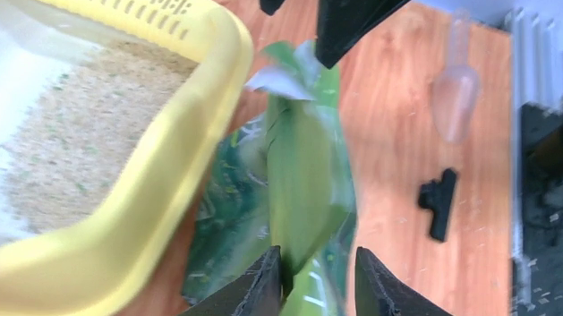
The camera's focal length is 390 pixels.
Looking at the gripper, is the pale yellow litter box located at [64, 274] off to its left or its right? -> left
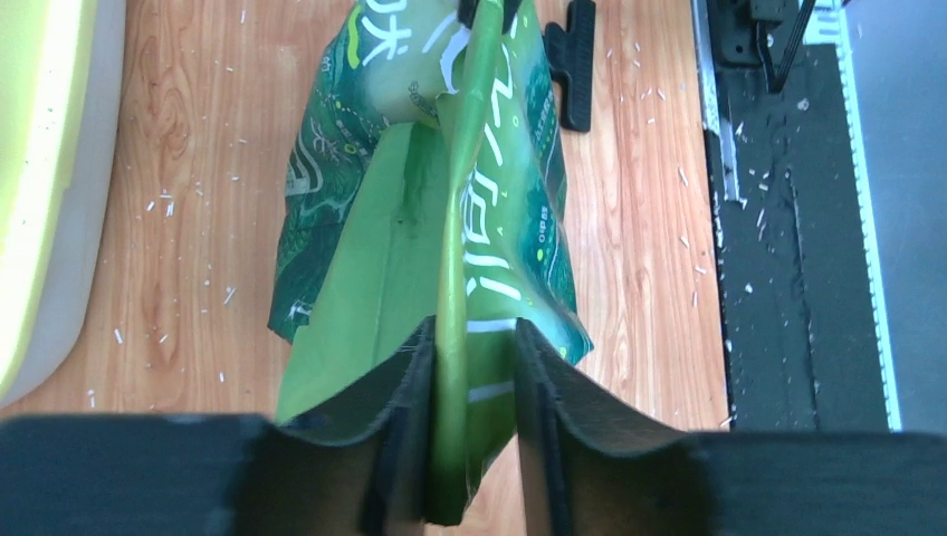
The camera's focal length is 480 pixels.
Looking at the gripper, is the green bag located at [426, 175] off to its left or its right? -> left
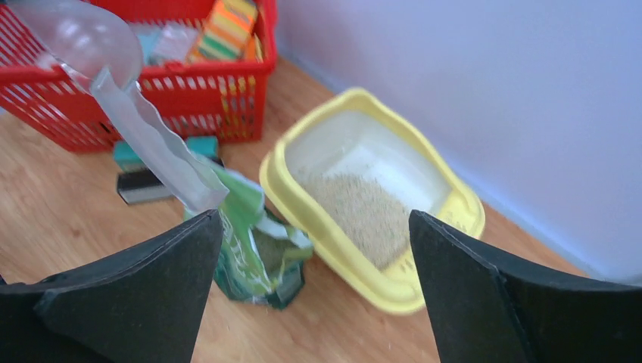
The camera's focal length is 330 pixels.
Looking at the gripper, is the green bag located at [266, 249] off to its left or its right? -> left
